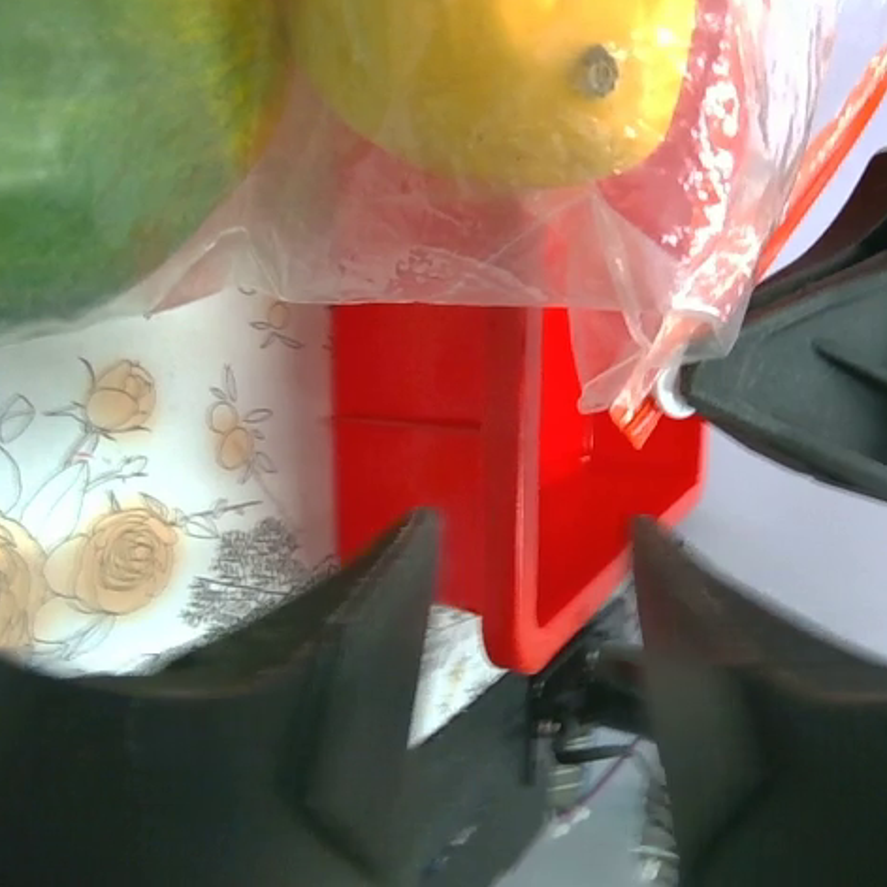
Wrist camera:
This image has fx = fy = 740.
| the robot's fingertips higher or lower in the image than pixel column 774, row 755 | higher |
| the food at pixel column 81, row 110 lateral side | left |
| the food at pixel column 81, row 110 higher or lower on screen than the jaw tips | higher |
